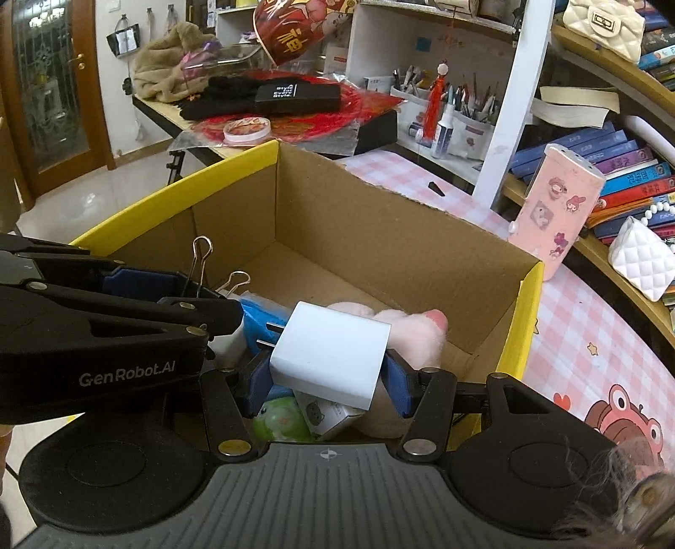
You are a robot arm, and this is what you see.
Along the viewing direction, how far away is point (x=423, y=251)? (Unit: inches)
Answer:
8.8 inches.
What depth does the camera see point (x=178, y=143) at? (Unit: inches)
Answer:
19.7 inches.
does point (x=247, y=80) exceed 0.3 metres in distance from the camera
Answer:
Yes.
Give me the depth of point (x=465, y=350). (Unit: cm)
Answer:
24.4 centimetres.
